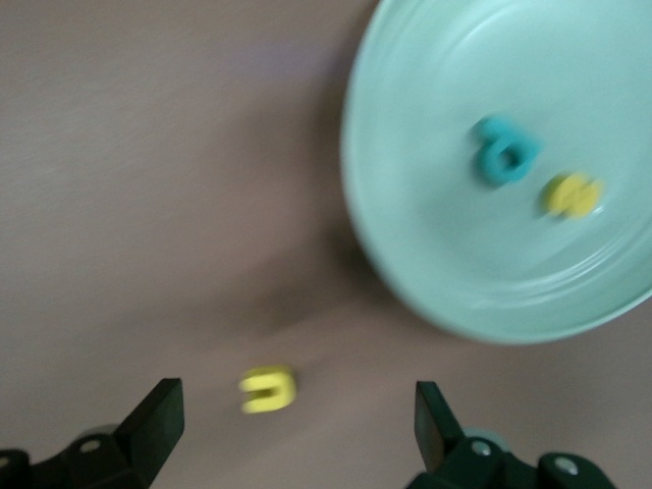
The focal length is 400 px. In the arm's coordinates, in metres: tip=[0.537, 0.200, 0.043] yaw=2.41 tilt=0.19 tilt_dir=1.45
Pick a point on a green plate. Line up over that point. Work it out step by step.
Green plate: at (438, 93)
Going straight down, the gripper lands at: (297, 333)
Offset right in the image ≈ 0.067 m
Offset up in the image ≈ 0.120 m
Image right, in the arm's axes = (cos(yaw), sin(yaw)) = (cos(2.41), sin(2.41)) = (-0.744, 0.668)
Image up, in the arm's axes = (-sin(yaw), cos(yaw)) = (-0.668, -0.744)
Move = offset right · image right + offset up · image up = 0.067 · (-0.744, 0.668) + 0.120 · (-0.668, -0.744) = (-0.130, -0.045) m
Goal = tip + move = (0.537, 0.200) + (-0.130, -0.045) = (0.407, 0.155) m
Length of the move = √((-0.130)² + (-0.045)²) = 0.138 m
Lined up to begin with (within 0.02 m)? 0.138 ≥ 0.02, so no
